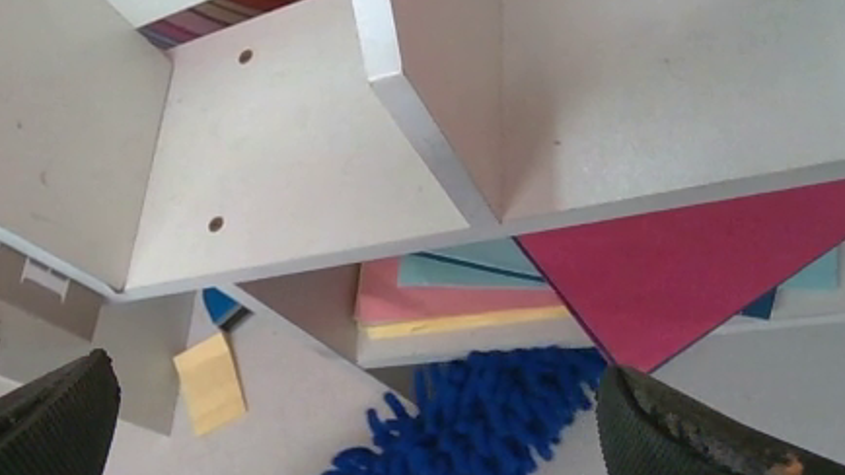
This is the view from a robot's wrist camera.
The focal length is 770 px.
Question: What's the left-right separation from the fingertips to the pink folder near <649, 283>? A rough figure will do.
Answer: Right by 13 cm.

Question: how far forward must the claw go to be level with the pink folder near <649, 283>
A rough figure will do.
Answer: 15 cm.

